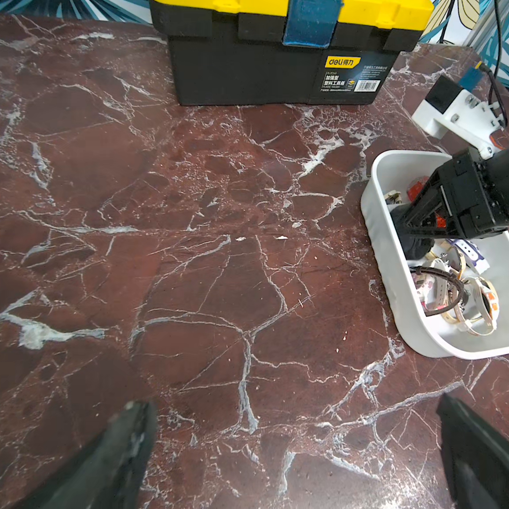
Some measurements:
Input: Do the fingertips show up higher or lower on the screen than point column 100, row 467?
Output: Higher.
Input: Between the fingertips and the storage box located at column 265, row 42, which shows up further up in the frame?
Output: The storage box located at column 265, row 42.
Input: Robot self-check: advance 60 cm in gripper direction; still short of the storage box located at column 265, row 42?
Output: No.
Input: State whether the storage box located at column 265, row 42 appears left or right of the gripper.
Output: left
